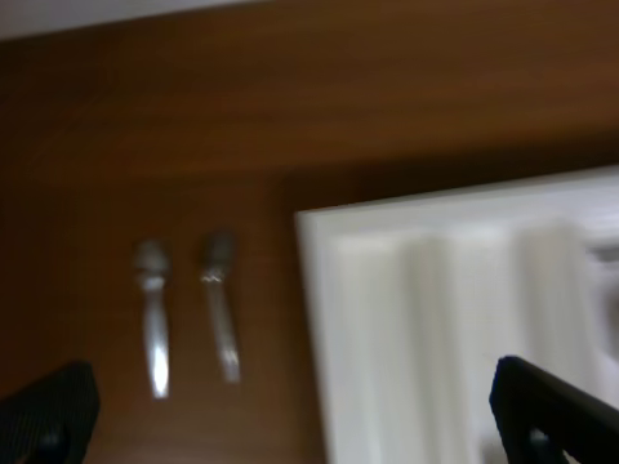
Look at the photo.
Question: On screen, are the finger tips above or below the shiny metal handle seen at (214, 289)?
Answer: below

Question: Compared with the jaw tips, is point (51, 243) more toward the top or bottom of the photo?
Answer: top

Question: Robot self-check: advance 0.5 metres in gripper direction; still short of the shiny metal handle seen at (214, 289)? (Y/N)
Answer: N

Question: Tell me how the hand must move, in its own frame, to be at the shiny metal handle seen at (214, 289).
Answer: left by 0.071 metres, down by 0.130 metres, forward by 0.232 metres

